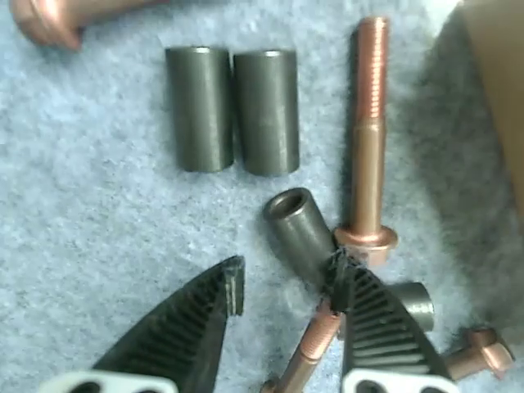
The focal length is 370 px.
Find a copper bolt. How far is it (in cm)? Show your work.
Pixel: (364, 235)
Edge pixels: (357, 51), (367, 256)
Apparent size = √((367 − 357)² + (256 − 51)²) = 205 px
True size ≈ 6.3 cm
Depth = focal length × true size ÷ apparent size = 370 × 6.3 ÷ 205 = 11.4 cm
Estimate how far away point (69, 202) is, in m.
0.131
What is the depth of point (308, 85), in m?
0.114
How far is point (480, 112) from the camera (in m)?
0.116
